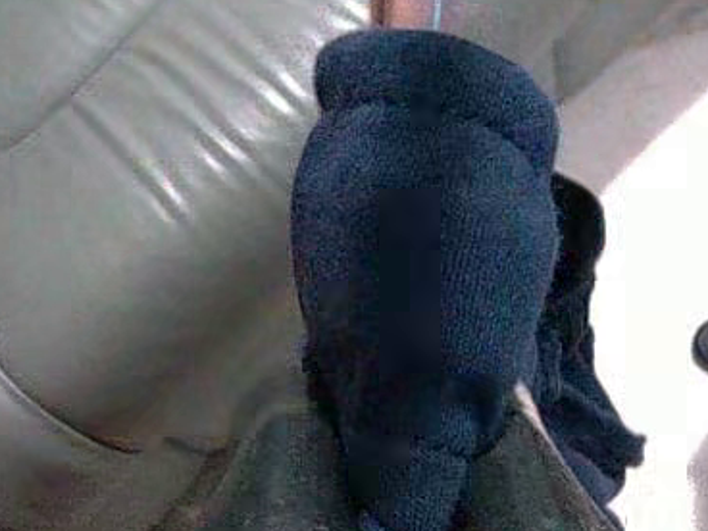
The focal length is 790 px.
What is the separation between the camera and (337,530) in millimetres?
61

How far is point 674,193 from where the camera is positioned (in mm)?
819

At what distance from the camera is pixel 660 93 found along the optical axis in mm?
872

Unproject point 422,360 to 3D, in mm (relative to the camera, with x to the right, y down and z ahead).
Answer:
(6, 8, 66)

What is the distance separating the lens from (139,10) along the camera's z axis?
0.60 metres

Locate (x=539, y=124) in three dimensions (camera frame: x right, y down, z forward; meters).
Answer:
(0.017, -0.013, 0.076)

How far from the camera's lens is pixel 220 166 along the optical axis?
50.4cm

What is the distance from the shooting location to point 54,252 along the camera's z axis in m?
0.50

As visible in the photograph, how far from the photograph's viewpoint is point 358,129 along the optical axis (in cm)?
7.2

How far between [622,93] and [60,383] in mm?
675

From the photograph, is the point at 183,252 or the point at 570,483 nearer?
the point at 570,483

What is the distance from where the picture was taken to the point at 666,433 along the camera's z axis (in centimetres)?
71.4

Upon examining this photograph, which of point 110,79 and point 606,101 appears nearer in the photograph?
point 110,79

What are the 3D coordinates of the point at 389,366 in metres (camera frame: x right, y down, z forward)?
(0.003, 0.009, 0.067)

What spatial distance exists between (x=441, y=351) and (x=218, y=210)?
1.466 ft

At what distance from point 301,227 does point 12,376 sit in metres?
0.47

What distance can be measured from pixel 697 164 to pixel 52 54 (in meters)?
0.63

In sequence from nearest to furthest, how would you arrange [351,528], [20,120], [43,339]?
[351,528] → [43,339] → [20,120]

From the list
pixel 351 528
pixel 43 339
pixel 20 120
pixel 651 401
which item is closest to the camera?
pixel 351 528

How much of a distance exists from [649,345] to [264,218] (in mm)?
434

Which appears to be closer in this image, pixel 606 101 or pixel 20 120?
pixel 20 120

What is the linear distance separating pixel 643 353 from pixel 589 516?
0.74 meters

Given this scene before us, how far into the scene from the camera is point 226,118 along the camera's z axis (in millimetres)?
512
